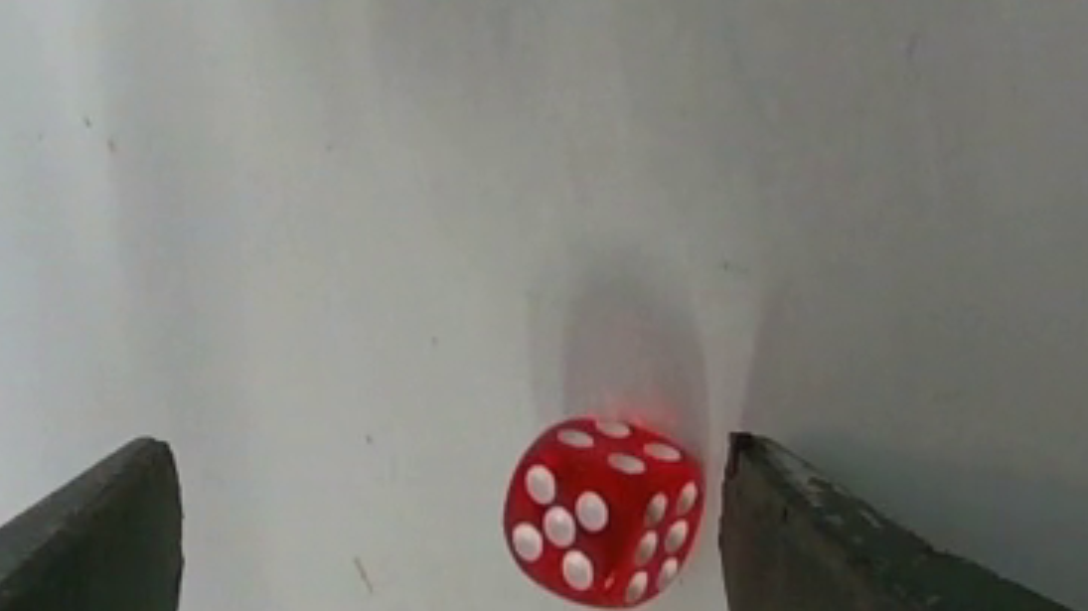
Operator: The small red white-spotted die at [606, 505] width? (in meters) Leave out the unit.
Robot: 0.023
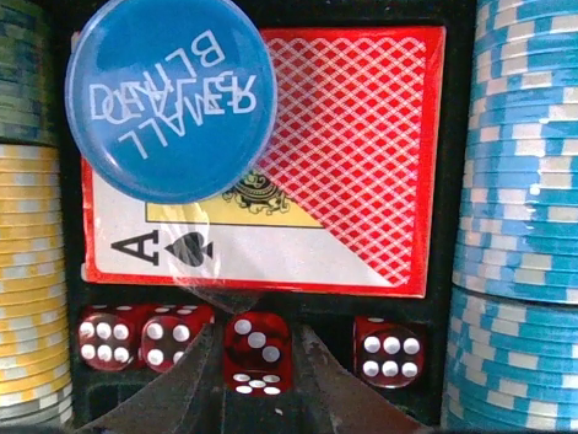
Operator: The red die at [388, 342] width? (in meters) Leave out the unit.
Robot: 0.018
